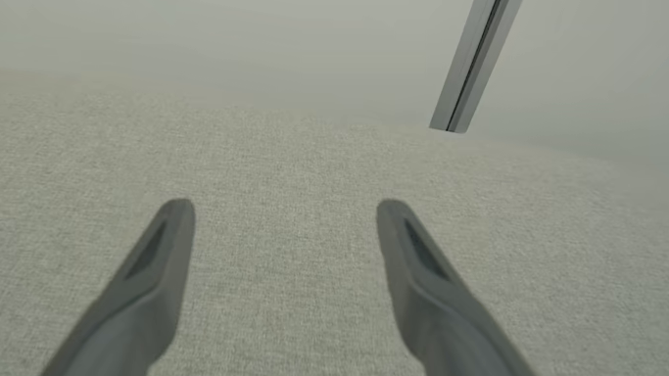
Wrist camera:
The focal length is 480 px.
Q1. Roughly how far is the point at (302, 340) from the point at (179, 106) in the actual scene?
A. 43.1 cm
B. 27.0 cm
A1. B

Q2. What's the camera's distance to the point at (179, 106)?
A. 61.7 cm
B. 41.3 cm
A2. B

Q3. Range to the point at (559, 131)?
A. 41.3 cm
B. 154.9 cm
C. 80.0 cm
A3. C

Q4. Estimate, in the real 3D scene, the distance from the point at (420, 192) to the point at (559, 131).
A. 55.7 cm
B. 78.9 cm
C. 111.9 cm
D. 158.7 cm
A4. A

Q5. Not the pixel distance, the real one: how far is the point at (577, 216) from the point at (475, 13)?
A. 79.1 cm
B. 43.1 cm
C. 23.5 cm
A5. B

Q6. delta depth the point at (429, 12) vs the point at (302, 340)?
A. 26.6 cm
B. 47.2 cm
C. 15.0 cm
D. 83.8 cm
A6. B

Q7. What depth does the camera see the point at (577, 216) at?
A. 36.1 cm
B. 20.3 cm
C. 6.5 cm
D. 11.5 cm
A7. A

